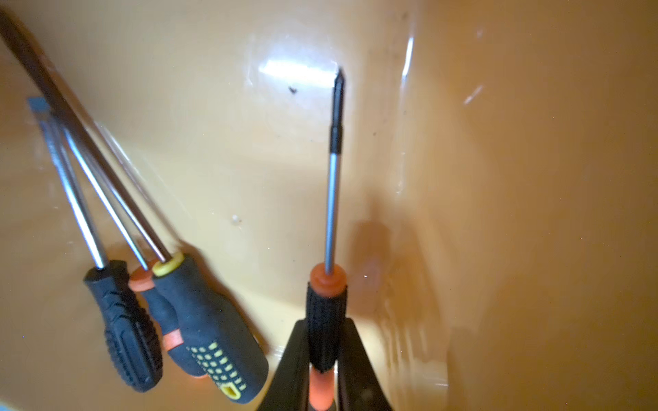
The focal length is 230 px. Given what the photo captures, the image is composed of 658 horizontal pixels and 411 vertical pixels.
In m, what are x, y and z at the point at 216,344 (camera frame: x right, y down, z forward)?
(-0.058, 0.072, 0.125)

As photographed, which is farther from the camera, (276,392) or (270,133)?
(270,133)

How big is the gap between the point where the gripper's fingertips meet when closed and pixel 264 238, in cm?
4.6

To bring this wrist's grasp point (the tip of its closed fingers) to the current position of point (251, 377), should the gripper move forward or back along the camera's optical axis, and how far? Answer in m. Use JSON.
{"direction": "forward", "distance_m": 0.043}

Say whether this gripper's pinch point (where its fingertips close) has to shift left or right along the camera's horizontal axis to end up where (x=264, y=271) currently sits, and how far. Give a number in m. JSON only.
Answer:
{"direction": "left", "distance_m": 0.031}

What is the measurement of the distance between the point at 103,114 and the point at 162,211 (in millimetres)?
42

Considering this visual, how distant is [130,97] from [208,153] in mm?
33

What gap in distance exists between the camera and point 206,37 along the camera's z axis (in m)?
0.07

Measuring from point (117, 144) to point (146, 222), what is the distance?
3.5cm

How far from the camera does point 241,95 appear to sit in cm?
8.0

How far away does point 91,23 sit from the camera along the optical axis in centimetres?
7.5

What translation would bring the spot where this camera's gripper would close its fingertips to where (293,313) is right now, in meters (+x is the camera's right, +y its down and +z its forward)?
(-0.017, 0.009, 0.036)

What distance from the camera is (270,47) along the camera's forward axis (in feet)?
0.23

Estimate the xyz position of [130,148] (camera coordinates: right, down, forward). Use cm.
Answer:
(-8.1, -2.1, 9.6)

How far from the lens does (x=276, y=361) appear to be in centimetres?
14.9

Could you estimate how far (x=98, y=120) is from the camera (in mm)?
94

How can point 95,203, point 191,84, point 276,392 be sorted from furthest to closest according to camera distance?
point 95,203 > point 191,84 > point 276,392

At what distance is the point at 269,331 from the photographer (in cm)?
14.3

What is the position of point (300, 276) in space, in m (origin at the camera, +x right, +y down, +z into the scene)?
(-0.011, 0.035, 0.116)

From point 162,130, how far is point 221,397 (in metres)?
0.16

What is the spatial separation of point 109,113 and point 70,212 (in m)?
0.05

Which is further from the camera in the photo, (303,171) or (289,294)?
(289,294)

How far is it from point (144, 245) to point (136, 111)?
0.07 metres

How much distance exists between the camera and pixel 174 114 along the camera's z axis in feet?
0.29

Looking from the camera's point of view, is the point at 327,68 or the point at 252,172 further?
the point at 252,172

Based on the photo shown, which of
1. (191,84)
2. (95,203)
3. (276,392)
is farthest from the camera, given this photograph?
(95,203)

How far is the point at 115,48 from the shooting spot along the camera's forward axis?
0.08 metres
